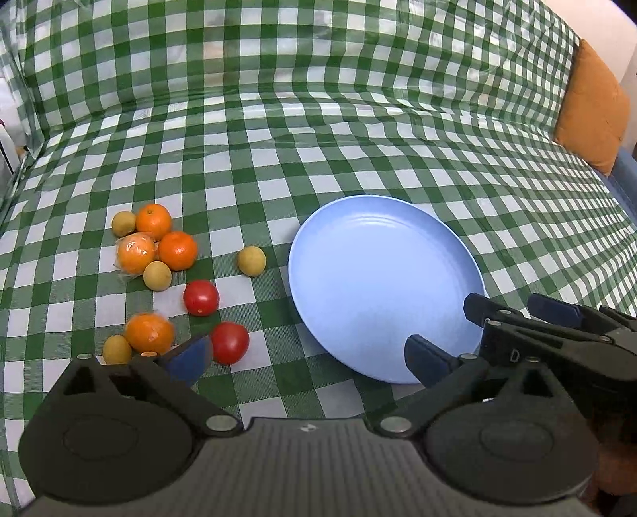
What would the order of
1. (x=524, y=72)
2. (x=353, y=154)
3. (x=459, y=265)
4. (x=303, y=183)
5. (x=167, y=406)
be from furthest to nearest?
(x=524, y=72)
(x=353, y=154)
(x=303, y=183)
(x=459, y=265)
(x=167, y=406)

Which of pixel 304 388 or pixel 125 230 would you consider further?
pixel 125 230

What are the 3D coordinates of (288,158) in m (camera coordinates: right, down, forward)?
(-0.028, -0.136, 0.361)

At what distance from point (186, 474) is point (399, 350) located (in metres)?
0.228

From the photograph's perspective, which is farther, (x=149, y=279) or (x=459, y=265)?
(x=459, y=265)

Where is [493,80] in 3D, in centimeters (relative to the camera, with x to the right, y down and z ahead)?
(44.0, -44.7, 50.9)

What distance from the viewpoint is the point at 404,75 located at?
49.3 centimetres

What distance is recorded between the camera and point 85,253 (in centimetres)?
24.5

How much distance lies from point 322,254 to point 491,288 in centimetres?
20.4

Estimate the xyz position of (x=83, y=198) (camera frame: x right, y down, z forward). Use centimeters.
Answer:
(-28.0, -8.2, 27.9)

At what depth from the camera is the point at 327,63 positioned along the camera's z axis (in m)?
0.446

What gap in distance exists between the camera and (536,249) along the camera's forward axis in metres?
0.347

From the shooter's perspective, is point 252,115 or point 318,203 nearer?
point 318,203

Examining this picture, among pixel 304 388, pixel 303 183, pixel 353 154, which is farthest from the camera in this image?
pixel 353 154

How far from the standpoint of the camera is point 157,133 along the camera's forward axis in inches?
14.23

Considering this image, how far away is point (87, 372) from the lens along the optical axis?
70mm

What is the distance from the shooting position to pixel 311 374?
224 mm

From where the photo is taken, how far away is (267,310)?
0.251 metres

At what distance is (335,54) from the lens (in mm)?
430

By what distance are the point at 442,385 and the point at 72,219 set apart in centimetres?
37.9

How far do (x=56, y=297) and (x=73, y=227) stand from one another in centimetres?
8.9

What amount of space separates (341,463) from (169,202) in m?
0.321

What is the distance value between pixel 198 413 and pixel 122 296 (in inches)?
8.92
